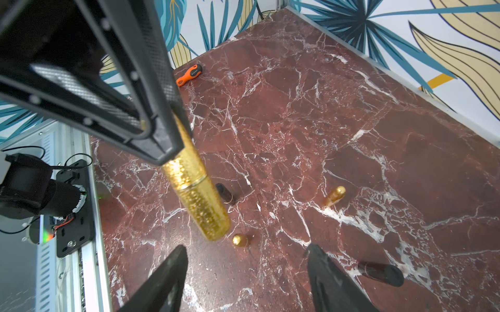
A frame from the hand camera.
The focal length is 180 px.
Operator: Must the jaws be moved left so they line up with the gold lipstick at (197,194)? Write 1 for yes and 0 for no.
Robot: 1
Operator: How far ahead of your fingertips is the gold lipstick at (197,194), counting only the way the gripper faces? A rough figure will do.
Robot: about 1cm
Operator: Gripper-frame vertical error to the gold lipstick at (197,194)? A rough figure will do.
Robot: up: 3cm
